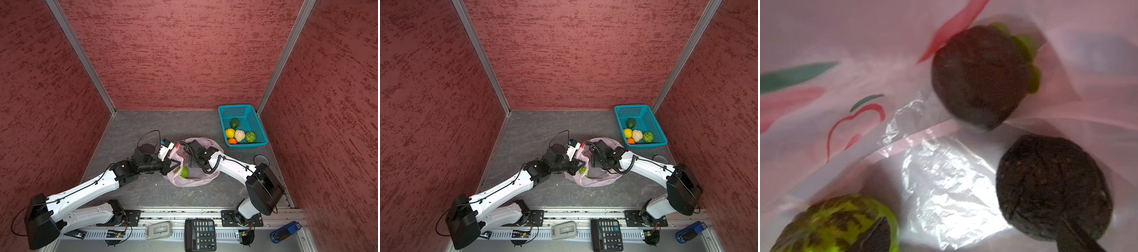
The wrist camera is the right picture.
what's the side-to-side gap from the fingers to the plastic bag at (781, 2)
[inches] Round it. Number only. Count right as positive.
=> -6
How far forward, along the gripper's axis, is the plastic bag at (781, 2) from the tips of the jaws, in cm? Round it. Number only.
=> 13
